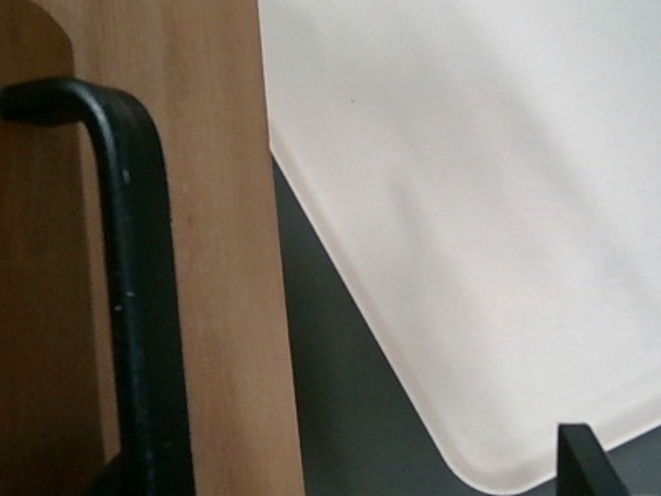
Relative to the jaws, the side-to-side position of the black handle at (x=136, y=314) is 3.9 cm left.
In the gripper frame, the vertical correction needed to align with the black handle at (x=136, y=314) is 3.9 cm up.
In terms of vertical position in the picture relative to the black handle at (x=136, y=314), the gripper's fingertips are further down.
